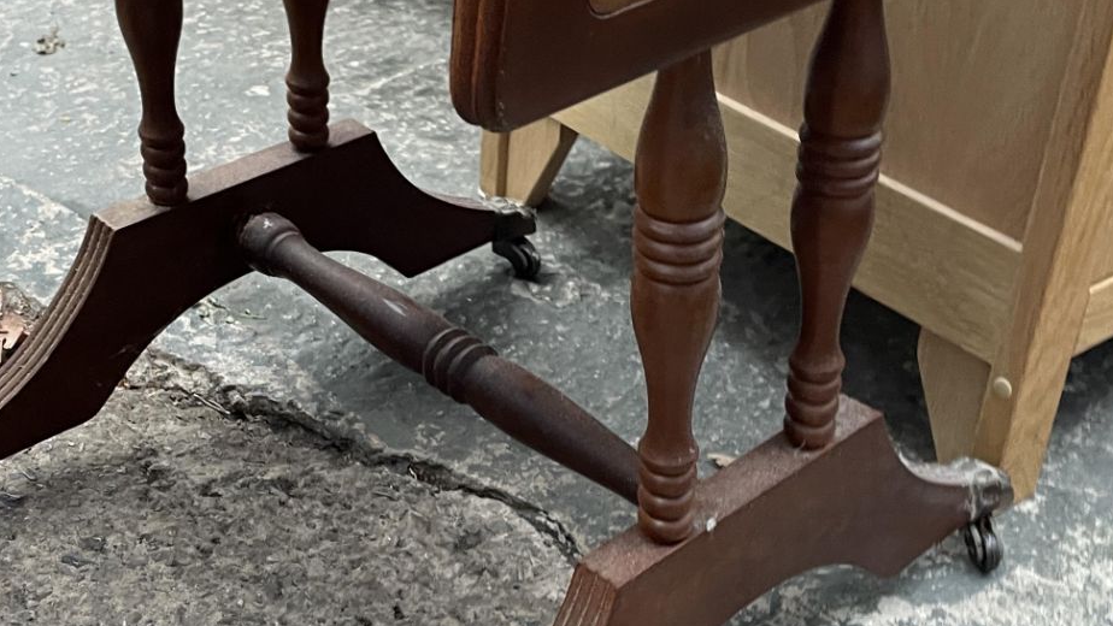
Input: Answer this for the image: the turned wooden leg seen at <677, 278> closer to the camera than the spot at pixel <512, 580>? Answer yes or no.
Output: yes
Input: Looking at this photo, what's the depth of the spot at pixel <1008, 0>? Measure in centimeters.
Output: I'd estimate 129 cm.
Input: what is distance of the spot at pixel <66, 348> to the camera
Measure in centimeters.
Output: It's about 135 cm away.
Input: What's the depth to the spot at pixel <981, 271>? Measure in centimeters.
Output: Roughly 136 cm from the viewpoint.
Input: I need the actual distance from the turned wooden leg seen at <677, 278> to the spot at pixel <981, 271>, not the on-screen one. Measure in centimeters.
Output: Straight line: 33 cm.
